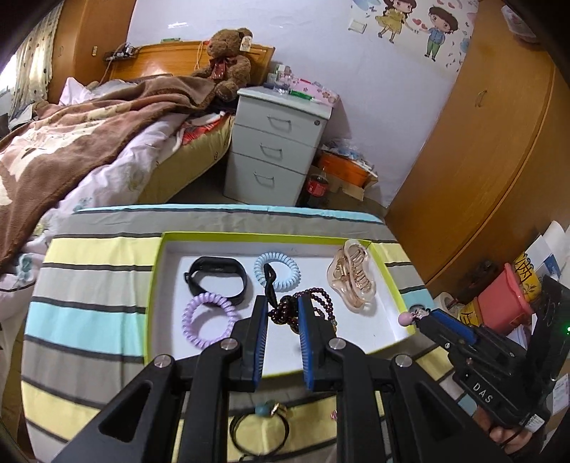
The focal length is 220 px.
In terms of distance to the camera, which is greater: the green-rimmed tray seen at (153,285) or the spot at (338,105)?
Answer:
The spot at (338,105)
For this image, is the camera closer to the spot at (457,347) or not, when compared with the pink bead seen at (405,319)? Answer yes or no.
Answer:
Yes
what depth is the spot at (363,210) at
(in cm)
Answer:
144.6 centimetres
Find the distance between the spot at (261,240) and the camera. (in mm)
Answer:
255 millimetres
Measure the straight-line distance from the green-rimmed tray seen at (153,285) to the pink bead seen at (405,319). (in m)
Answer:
0.250 metres
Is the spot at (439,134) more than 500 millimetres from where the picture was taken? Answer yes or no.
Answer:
Yes
